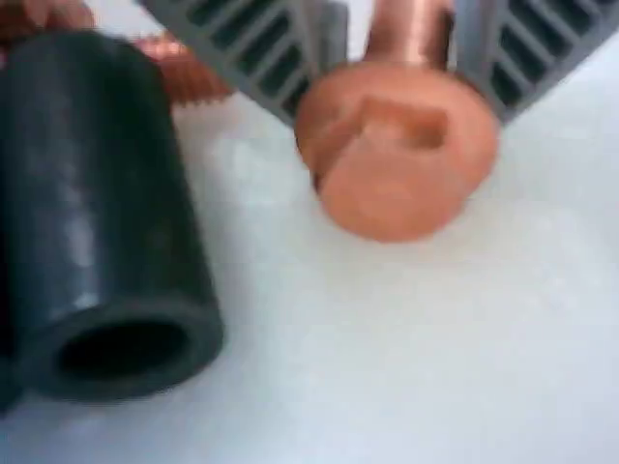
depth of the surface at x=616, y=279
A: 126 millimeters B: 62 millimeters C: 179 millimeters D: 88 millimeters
A
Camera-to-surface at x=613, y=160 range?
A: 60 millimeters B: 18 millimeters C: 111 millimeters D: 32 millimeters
C
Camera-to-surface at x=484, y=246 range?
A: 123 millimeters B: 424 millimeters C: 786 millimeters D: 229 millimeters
A
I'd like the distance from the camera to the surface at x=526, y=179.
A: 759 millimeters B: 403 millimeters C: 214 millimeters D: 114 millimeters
D
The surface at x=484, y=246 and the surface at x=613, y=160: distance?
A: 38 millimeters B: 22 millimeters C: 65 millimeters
A
